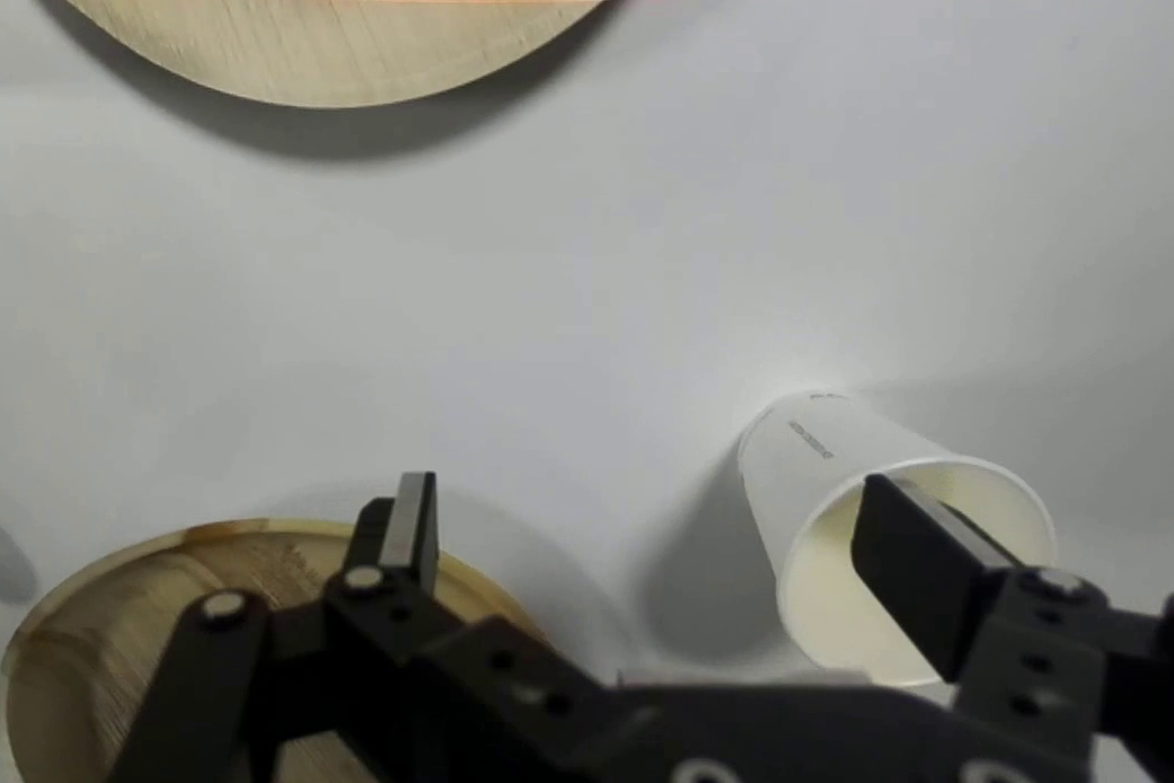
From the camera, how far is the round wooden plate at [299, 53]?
9.7 in
